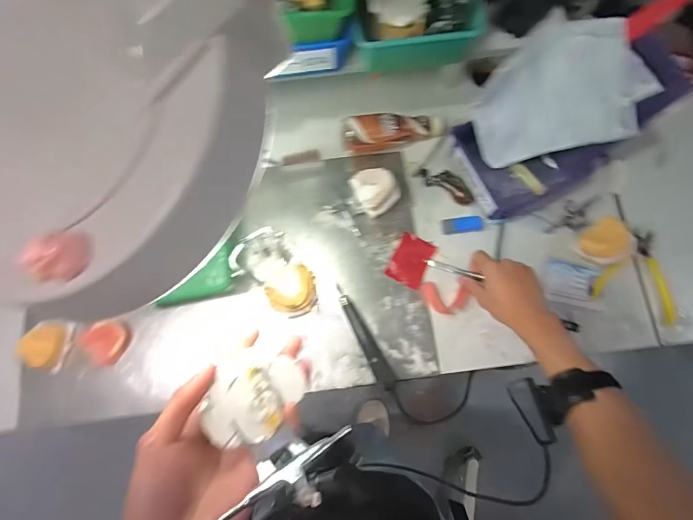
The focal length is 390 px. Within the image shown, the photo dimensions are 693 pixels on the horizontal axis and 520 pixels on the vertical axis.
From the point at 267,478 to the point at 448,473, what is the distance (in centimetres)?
116.2

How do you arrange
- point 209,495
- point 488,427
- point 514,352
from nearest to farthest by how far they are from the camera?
point 209,495, point 514,352, point 488,427

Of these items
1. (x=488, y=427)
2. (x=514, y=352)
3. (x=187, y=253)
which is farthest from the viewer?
(x=488, y=427)

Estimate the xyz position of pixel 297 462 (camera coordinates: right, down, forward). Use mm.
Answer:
(-34, 138, 267)

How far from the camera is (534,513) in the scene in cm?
115.2

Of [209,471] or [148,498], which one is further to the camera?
[209,471]

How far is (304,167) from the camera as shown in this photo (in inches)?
25.51

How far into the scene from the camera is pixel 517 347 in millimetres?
560

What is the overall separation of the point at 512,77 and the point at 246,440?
59.4cm

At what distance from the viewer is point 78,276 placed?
19.3 centimetres

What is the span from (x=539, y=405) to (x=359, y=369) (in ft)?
0.778

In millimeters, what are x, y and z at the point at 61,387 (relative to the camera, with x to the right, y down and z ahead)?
(-409, 183, 561)

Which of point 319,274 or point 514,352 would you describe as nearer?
point 514,352

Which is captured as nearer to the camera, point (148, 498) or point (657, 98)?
point (148, 498)

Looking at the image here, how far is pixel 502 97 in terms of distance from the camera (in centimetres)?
59.8

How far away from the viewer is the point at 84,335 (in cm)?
57.2

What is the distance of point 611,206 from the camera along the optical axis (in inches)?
24.46

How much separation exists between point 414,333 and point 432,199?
218mm

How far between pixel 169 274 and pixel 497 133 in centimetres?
56.9

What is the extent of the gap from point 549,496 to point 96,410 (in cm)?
119.7

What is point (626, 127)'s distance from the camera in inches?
20.62

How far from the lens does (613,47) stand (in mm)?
494

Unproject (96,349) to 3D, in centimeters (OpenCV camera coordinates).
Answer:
(-36.5, 13.0, 56.9)
